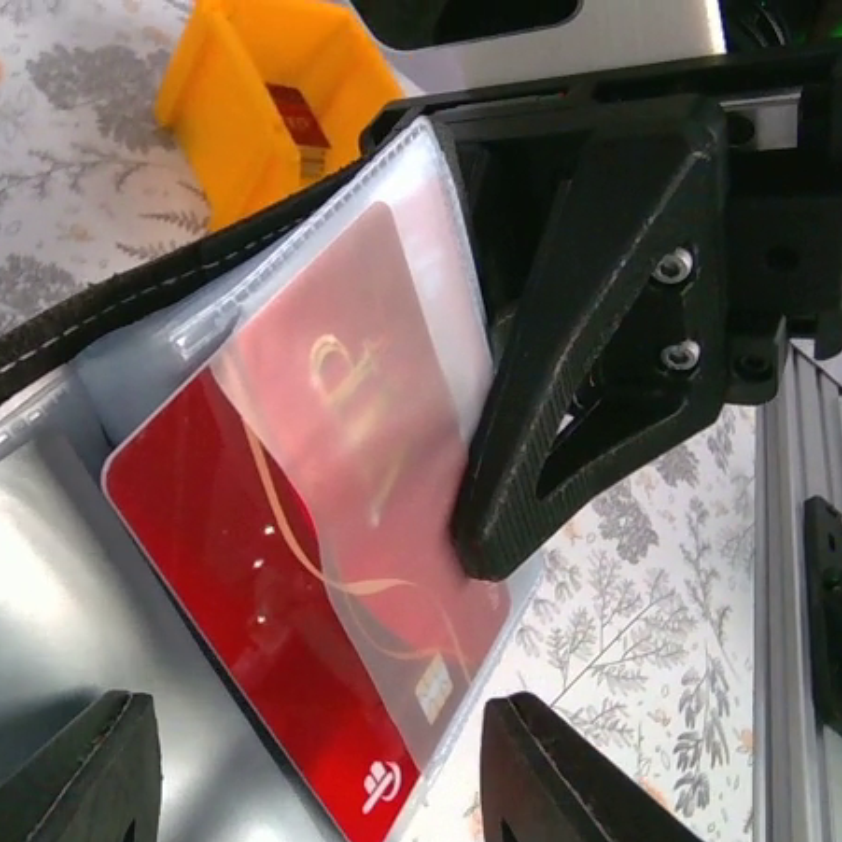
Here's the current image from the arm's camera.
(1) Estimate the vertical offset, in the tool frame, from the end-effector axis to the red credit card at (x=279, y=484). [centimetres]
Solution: 2.7 up
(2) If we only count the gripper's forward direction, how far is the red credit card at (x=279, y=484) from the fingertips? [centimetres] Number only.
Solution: 1.3
